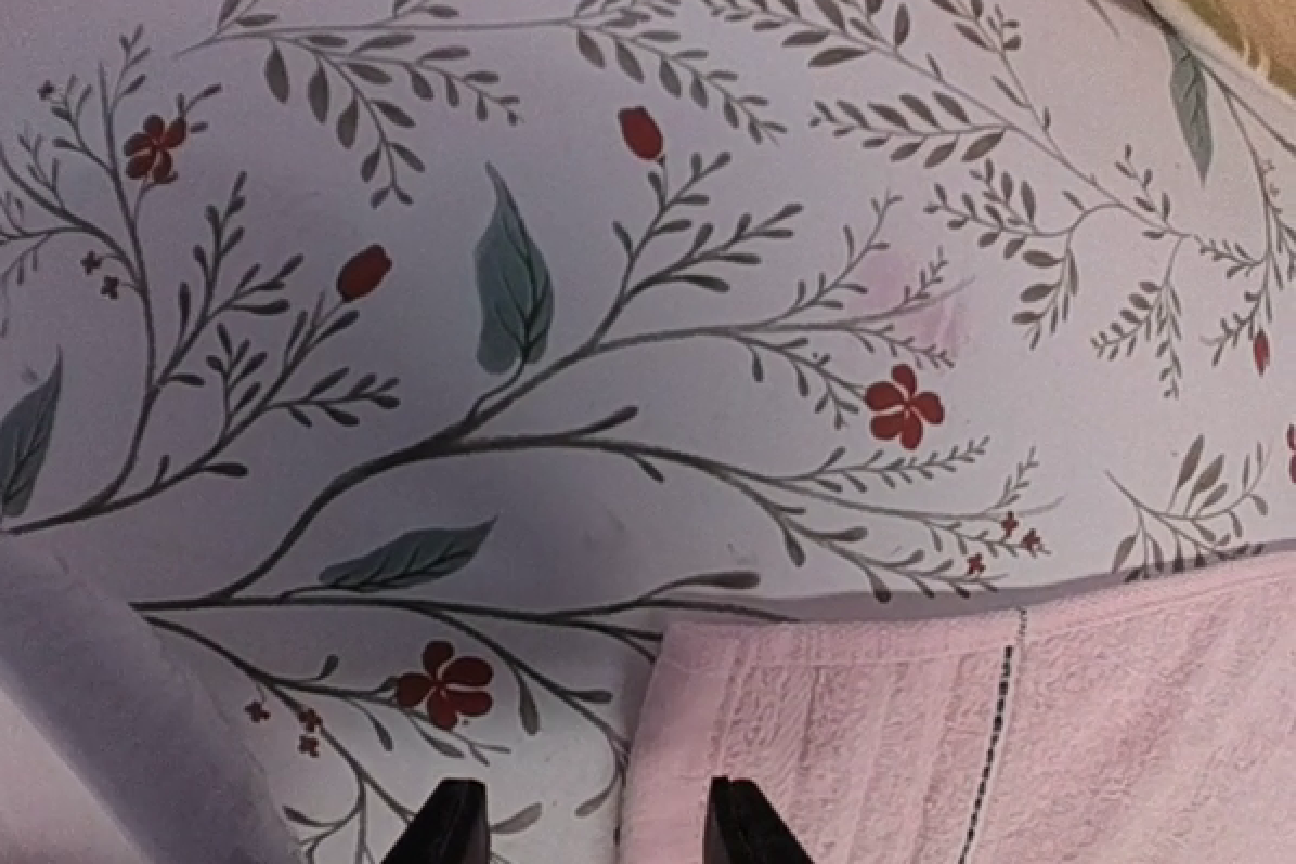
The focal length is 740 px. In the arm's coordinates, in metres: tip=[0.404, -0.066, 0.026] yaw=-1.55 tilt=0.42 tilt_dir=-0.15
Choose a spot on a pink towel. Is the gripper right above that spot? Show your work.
Pink towel: pixel (1058, 782)
Where the gripper would land: (588, 740)
Error right in the picture ~ 0.102 m
Error up in the picture ~ -0.024 m
Picture right, in the arm's axes = (cos(yaw), sin(yaw)) = (cos(-1.55), sin(-1.55)) = (0.021, -1.000)
Picture up, in the arm's axes = (-sin(yaw), cos(yaw)) = (1.000, 0.021)
Move = error right * picture right + error up * picture up = 0.102 * (0.021, -1.000) + (-0.024) * (1.000, 0.021) = (-0.022, -0.103) m
New position = tip + move = (0.404, -0.066) + (-0.022, -0.103) = (0.382, -0.169) m
Distance to move = sqrt((-0.022)**2 + (-0.103)**2) = 0.105 m
Lined up (within 0.02 m)? 0.105 >= 0.02, so no
